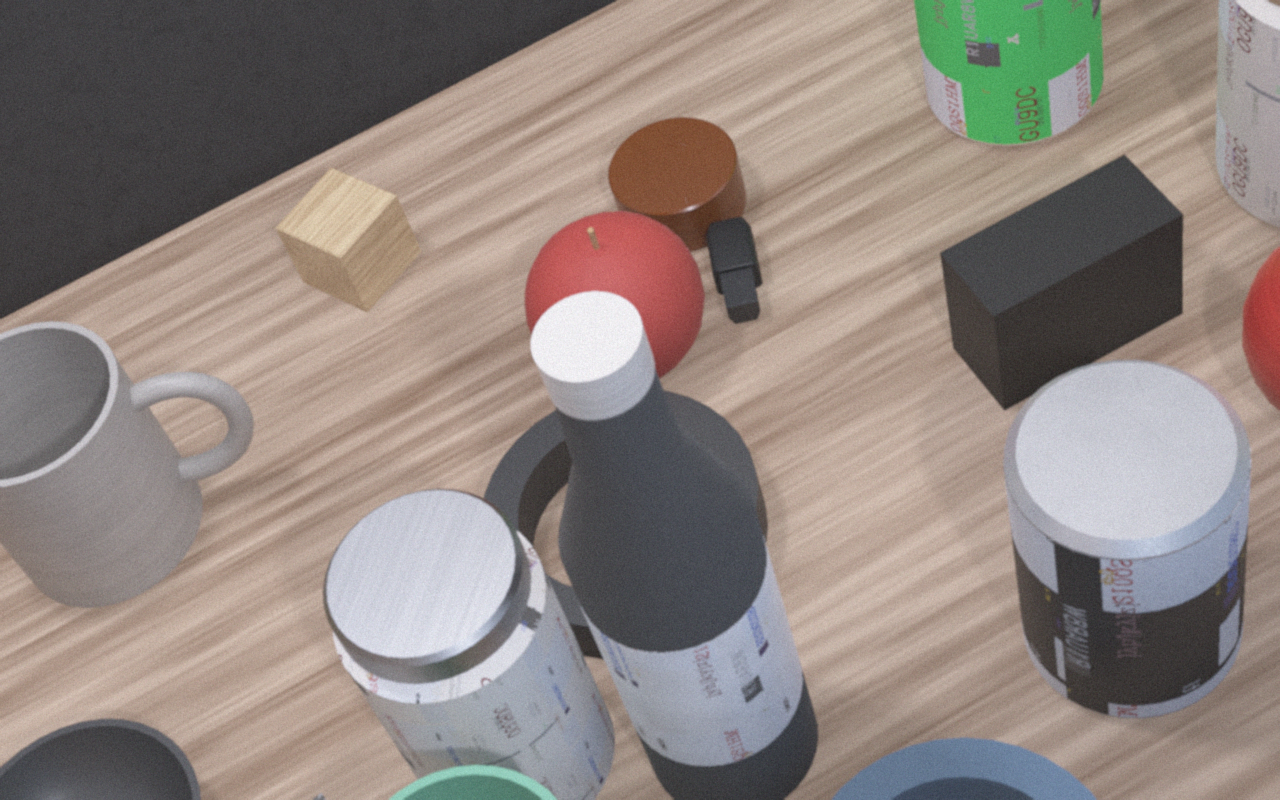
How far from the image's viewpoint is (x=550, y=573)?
2.580 ft

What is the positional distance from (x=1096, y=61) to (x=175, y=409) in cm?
40.7

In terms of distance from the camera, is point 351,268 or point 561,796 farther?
point 351,268

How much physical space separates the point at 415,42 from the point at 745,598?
0.686 metres

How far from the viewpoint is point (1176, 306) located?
2.598 ft

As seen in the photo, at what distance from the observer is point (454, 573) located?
0.638 metres

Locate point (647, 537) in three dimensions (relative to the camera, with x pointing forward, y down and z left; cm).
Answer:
(58.8, 3.9, -0.2)

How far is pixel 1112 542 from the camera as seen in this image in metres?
0.619

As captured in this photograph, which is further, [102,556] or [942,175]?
[942,175]

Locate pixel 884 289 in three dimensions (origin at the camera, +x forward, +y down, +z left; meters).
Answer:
(0.834, -0.044, -0.098)

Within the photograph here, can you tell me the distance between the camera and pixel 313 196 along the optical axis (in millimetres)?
878

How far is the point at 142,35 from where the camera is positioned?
3.733 ft

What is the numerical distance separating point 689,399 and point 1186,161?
229 millimetres

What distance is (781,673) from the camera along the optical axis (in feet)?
2.178

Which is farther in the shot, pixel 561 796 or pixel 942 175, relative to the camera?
pixel 942 175

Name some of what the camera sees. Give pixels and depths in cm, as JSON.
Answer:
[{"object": "can", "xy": [1129, 535], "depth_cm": 61.9}, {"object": "jar", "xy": [466, 644], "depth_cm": 62.3}]

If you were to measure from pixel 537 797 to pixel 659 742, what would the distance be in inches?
3.18

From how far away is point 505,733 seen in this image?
659 mm
